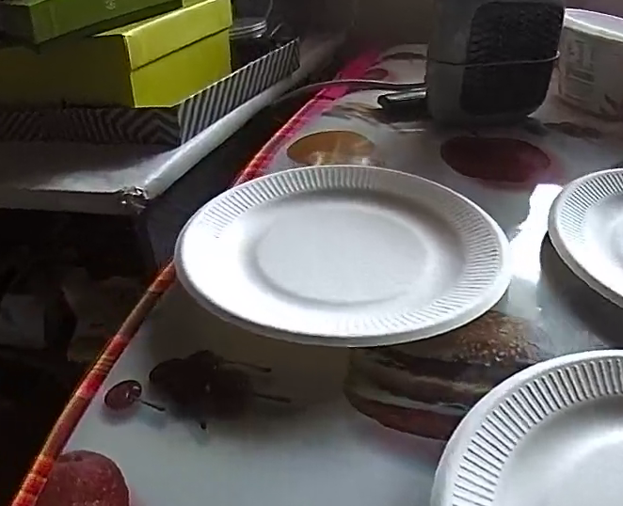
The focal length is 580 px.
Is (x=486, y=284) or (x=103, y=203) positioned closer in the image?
(x=486, y=284)

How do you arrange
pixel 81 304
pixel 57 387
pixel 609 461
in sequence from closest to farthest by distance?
pixel 609 461 → pixel 81 304 → pixel 57 387

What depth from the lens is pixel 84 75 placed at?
19.38 inches

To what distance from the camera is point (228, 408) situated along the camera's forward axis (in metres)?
0.239

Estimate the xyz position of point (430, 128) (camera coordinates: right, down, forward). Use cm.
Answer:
(9.4, -10.4, 46.3)

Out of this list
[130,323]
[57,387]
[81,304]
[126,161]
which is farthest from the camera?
[57,387]

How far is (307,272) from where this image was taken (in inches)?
11.73

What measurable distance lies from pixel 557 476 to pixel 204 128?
42.1cm

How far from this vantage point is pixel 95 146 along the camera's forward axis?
516mm

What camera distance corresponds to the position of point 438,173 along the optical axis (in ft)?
1.301

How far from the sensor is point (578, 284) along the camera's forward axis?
28.6 centimetres

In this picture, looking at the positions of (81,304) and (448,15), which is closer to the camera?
(448,15)

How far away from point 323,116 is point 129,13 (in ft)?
0.672

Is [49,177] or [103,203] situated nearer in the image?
[103,203]

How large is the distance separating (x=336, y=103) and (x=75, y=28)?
9.68 inches

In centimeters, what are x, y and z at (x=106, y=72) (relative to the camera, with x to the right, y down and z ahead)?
(-18.6, -16.4, 47.8)

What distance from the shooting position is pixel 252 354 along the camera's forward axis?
0.868 ft

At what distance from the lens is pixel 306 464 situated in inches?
8.37

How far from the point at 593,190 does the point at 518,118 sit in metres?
0.145

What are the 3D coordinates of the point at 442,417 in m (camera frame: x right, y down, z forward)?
(0.053, 0.067, 0.226)

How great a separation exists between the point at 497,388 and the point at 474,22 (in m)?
0.291

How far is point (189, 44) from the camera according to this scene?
0.521 meters

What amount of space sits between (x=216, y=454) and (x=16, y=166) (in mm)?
426
